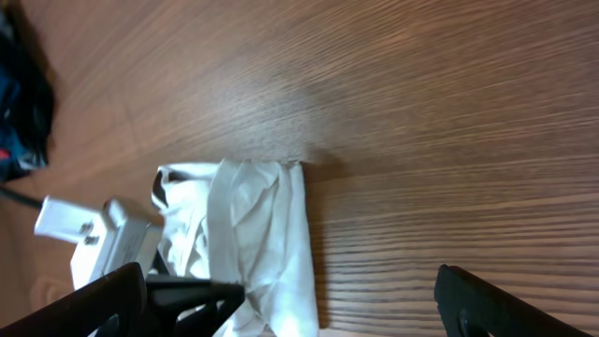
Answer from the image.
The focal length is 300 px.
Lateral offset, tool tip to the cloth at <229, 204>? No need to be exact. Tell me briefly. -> Estimate: 6 cm to the left.
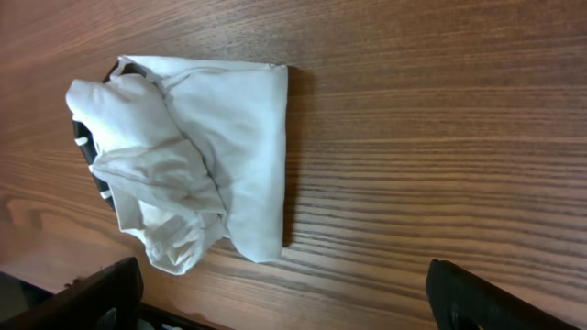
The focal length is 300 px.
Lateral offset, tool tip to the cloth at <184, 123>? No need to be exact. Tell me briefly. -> Estimate: 9 cm to the left.
